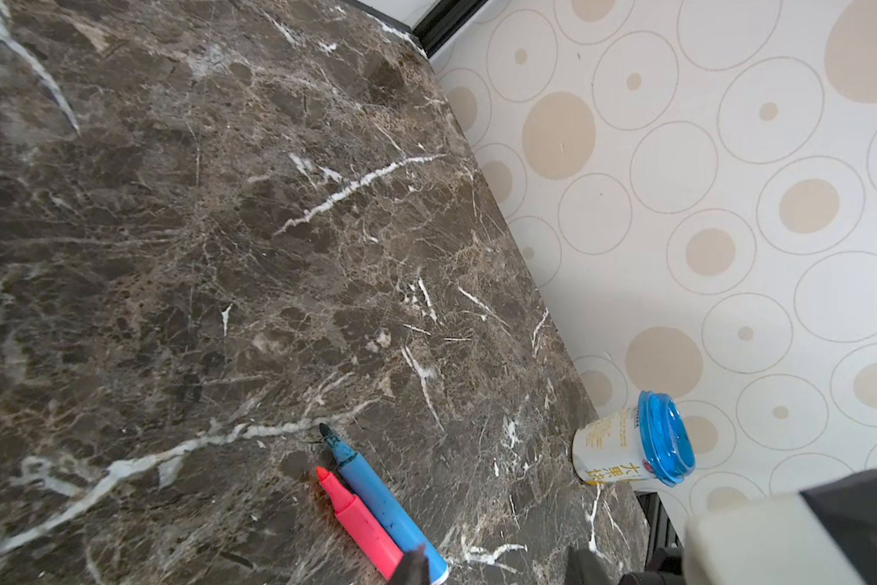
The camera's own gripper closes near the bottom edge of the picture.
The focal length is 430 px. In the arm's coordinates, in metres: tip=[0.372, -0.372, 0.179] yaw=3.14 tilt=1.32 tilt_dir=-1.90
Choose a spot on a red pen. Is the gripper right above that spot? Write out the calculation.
Red pen: at (353, 514)
Spot straight below the gripper: (495, 573)
Offset right in the picture ≈ 0.060 m, after correcting for the viewing angle (in raw pixels, the point is left of the landing spot)
Offset up in the picture ≈ 0.056 m
Picture right, in the arm's axes = (cos(yaw), sin(yaw)) = (cos(3.14), sin(3.14)) = (-1.000, 0.002)
Picture up, in the arm's axes = (-sin(yaw), cos(yaw)) = (-0.002, -1.000)
Move = offset right · picture right + offset up · picture up = 0.060 · (-1.000, 0.002) + 0.056 · (-0.002, -1.000) = (-0.060, -0.056) m
New position = tip + move = (0.372, -0.372) + (-0.060, -0.056) = (0.312, -0.428) m
Length of the move = √((-0.060)² + (-0.056)²) = 0.082 m
Lined up (within 0.02 m)? 0.082 ≥ 0.02, so no
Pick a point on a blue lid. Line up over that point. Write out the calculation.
Blue lid: at (665, 437)
Spot straight below the gripper: (495, 573)
Offset right in the picture ≈ 0.342 m
Offset up in the picture ≈ 0.178 m
Picture right, in the arm's axes = (cos(yaw), sin(yaw)) = (cos(3.14), sin(3.14)) = (-1.000, 0.002)
Picture up, in the arm's axes = (-sin(yaw), cos(yaw)) = (-0.002, -1.000)
Move = offset right · picture right + offset up · picture up = 0.342 · (-1.000, 0.002) + 0.178 · (-0.002, -1.000) = (-0.342, -0.177) m
New position = tip + move = (0.372, -0.372) + (-0.342, -0.177) = (0.030, -0.549) m
Length of the move = √((-0.342)² + (-0.177)²) = 0.385 m
Lined up to begin with (within 0.02 m)? 0.385 ≥ 0.02, so no
